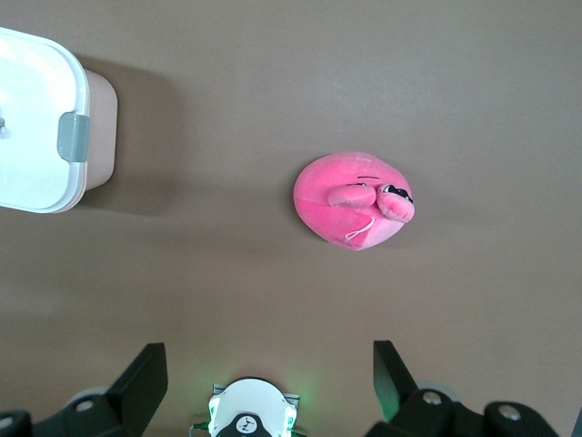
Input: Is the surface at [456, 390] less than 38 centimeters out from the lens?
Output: No
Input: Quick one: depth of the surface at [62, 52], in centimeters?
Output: Roughly 46.4 centimeters
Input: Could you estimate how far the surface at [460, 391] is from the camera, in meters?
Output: Roughly 0.723 meters
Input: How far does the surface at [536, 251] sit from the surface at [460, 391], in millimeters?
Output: Roughly 324 millimeters
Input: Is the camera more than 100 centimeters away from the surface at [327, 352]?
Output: No
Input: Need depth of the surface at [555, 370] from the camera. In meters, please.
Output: Roughly 0.701 meters
